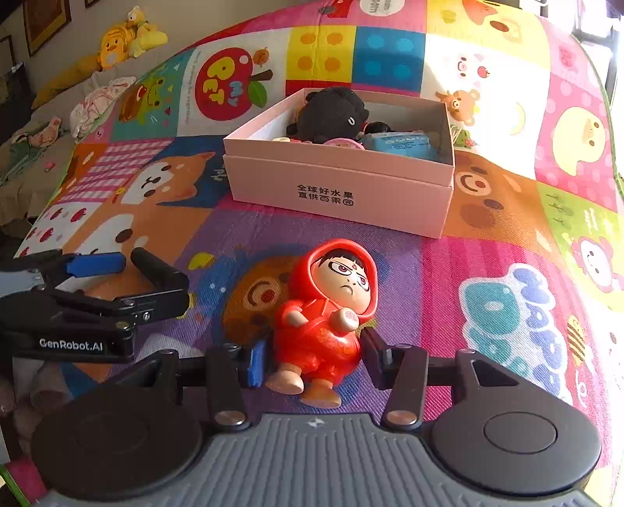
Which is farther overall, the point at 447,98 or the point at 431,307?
the point at 447,98

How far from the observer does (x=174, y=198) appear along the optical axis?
0.991 feet

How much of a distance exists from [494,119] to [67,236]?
616 millimetres

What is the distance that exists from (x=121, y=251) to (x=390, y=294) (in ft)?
0.834

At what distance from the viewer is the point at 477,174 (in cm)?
30.0

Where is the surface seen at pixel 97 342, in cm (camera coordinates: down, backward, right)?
(3.5, -9.7, -9.6)

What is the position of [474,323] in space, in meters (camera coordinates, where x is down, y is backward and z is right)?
(0.040, -0.172, 0.107)

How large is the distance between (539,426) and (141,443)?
0.084 m

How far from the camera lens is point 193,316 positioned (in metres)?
0.190

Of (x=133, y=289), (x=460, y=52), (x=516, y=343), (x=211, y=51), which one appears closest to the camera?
(x=516, y=343)

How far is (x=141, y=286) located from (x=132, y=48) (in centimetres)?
139.2

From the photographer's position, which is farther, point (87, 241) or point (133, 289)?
point (87, 241)

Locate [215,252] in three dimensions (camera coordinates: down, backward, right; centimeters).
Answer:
(-0.9, -23.5, -8.5)

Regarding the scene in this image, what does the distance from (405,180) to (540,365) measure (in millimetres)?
164

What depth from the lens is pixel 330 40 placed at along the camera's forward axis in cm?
33.2

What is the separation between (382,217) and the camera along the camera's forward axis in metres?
0.233

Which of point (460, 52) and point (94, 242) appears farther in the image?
point (460, 52)

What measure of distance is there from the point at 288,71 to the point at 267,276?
1.098ft

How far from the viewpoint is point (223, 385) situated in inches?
2.68

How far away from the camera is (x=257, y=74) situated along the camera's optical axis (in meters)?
0.377

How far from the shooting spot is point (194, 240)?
0.811ft

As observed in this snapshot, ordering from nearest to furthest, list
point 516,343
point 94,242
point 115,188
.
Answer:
point 516,343, point 94,242, point 115,188

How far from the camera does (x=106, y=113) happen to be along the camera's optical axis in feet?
1.553
